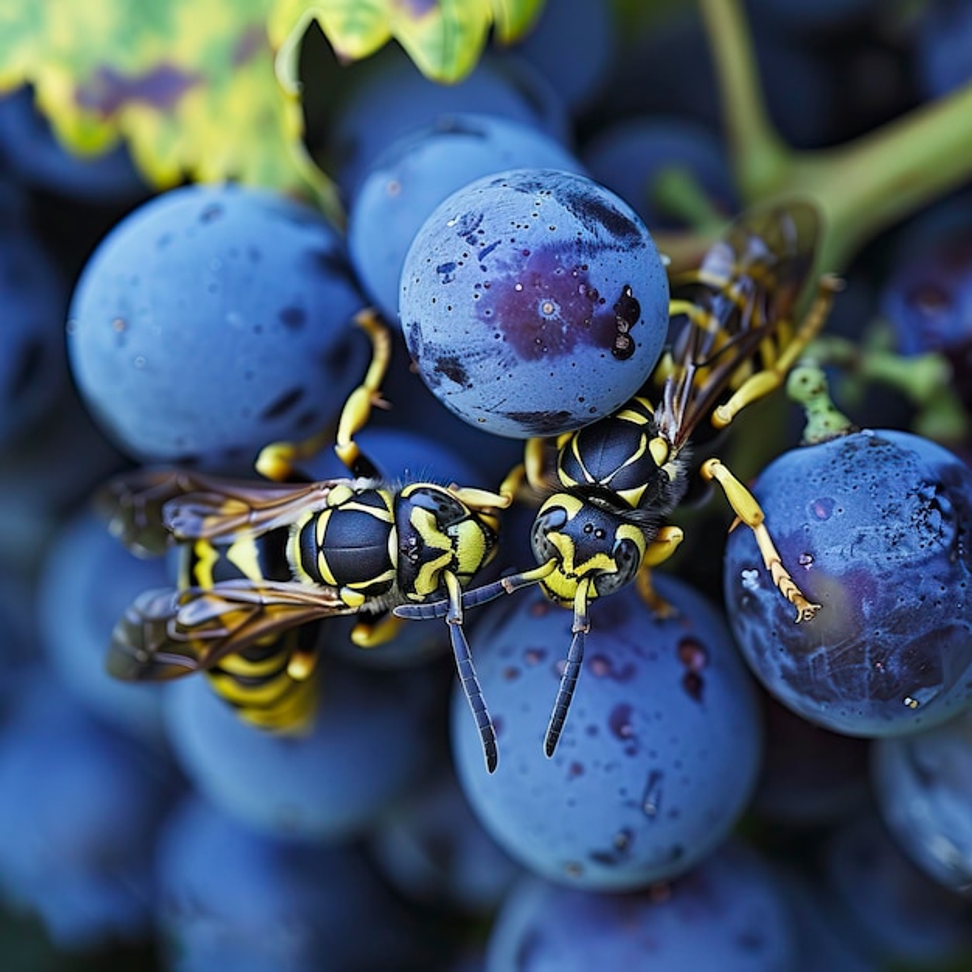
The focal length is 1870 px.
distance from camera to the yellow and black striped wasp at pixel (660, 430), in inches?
3.1 inches.
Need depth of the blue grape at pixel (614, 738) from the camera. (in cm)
8.6 centimeters.
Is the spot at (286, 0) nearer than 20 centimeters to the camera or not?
Yep.
